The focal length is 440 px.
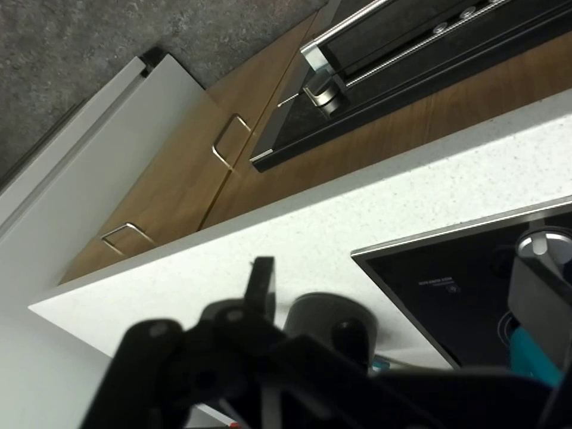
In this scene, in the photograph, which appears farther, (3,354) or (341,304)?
(3,354)

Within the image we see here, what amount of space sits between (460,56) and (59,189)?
903mm

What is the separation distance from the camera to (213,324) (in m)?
0.114

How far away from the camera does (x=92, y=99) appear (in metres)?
1.139

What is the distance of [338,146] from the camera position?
484 millimetres

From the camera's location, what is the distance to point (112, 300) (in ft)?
2.273

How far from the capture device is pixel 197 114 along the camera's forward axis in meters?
1.163

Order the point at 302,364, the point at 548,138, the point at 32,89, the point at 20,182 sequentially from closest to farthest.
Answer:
the point at 302,364 < the point at 548,138 < the point at 20,182 < the point at 32,89

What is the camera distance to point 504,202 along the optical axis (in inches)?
12.89

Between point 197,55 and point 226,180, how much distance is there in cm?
87.5

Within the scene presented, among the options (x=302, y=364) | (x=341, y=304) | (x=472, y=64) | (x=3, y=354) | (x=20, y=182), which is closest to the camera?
(x=302, y=364)

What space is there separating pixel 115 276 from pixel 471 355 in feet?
1.571

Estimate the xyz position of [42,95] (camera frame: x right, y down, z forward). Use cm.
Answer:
(-88.1, -43.2, 163.5)

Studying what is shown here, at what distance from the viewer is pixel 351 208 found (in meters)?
0.384

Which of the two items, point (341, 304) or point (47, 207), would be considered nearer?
point (341, 304)

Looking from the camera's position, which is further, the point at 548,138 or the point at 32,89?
the point at 32,89

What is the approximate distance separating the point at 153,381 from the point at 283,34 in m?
1.283

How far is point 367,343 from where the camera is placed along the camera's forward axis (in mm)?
495

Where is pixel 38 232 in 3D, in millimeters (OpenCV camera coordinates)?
(-520, 37, 948)

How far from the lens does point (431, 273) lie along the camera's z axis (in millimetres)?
416

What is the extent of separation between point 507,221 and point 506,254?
0.146 feet

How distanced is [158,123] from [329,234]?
3.147 ft

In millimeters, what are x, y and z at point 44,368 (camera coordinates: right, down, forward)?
(-475, 304, 887)
